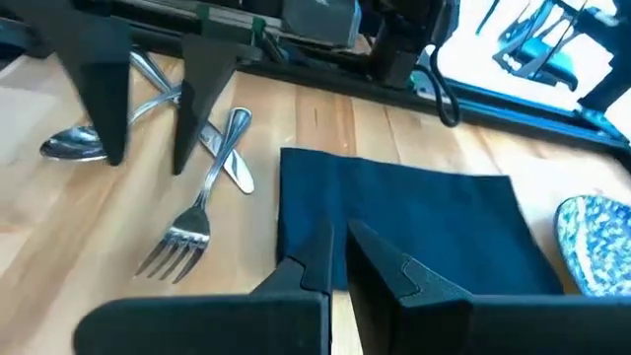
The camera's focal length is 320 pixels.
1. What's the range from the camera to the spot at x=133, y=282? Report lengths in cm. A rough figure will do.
About 18 cm
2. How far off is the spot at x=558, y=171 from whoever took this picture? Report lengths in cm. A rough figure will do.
About 39 cm
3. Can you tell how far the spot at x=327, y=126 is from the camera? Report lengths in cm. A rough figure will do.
About 33 cm
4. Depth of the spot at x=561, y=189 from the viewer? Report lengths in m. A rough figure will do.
About 0.37 m
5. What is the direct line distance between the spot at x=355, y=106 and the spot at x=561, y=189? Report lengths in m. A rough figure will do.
About 0.26 m
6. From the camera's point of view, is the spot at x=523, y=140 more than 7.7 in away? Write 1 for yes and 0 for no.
1
